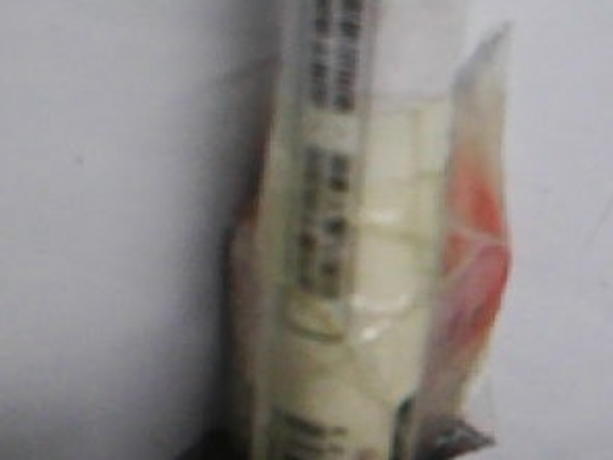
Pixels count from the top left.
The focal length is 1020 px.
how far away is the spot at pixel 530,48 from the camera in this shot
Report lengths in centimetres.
10.3 cm
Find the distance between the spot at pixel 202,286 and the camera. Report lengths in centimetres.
10.5 cm
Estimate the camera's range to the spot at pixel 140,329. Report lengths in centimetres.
10.5 cm
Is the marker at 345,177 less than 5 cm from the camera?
no
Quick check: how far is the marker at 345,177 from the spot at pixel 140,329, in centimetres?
3.3 cm
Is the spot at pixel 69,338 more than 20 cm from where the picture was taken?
no
